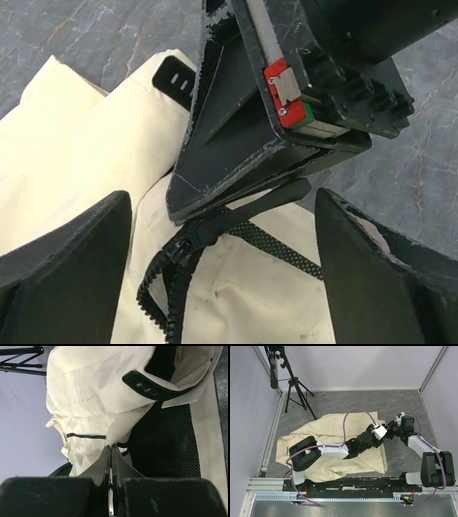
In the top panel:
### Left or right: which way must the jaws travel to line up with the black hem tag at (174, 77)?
left

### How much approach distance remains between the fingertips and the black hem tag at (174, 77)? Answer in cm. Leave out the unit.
9.3

